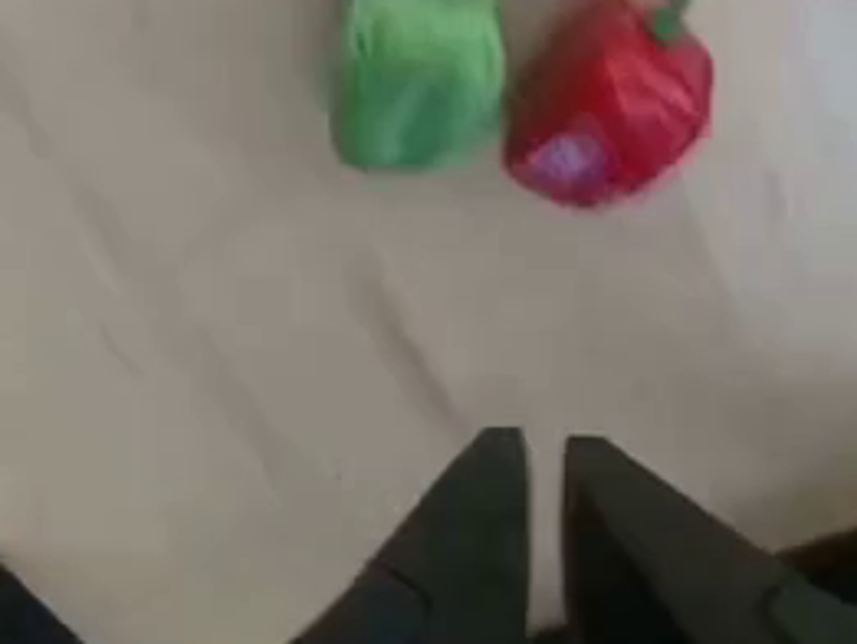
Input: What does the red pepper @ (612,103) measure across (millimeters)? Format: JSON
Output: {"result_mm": 35}
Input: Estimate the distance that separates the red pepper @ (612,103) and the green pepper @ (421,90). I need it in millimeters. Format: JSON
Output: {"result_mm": 29}
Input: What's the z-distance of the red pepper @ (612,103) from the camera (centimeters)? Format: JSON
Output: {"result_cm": 16.3}
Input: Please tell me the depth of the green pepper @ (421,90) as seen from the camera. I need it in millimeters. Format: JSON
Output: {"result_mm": 162}
